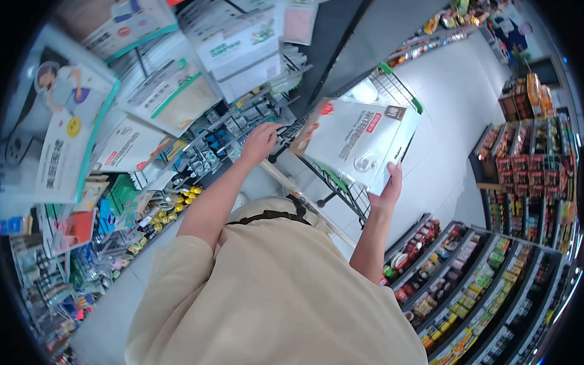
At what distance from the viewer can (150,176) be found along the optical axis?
625 millimetres

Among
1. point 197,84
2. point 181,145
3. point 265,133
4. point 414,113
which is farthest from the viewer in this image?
point 181,145

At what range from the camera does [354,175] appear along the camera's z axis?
377 millimetres

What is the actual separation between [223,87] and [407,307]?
158.2 cm

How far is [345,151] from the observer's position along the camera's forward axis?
1.270 feet

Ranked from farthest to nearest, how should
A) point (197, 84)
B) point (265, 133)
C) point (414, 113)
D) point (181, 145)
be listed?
point (181, 145) → point (265, 133) → point (197, 84) → point (414, 113)

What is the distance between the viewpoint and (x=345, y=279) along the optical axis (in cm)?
26.7

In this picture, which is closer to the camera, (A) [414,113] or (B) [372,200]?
(A) [414,113]

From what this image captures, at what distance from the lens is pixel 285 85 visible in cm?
76.9

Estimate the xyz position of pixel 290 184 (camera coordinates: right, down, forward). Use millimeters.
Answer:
(-4, 6, 617)

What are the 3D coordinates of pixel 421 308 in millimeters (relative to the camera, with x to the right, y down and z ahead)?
(895, 854, 901)

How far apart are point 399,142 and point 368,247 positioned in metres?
0.248

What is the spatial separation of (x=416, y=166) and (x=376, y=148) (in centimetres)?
172.9

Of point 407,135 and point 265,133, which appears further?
point 265,133

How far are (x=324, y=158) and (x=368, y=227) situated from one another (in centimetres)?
19.4

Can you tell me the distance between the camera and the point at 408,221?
5.507 ft

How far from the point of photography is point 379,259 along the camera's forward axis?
40.7 cm

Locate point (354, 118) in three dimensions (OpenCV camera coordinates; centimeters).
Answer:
(14.1, -14.8, 41.1)

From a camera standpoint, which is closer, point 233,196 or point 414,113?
point 414,113

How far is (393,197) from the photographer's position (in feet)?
1.241

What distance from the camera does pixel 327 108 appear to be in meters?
0.485

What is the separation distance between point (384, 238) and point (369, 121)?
10.54 inches

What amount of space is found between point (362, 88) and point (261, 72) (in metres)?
0.751
